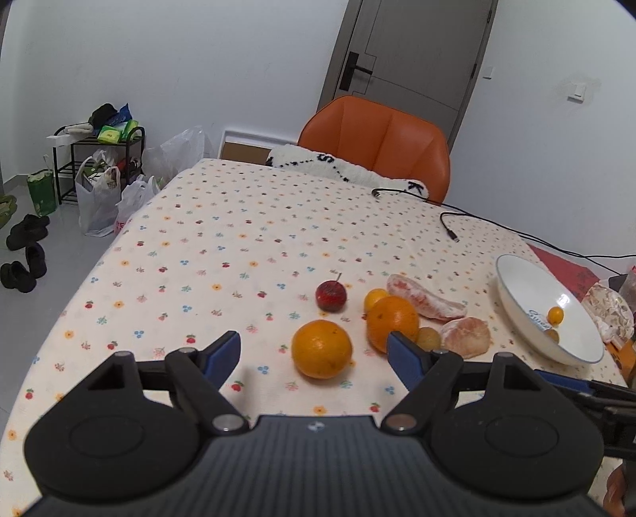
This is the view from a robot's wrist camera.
The segment joining the white bowl seen at (528, 291) and the orange seen at (321, 345) has a length of 354 mm.
A gripper closing on the orange seen at (321, 345) needs an opening of about 38 mm.
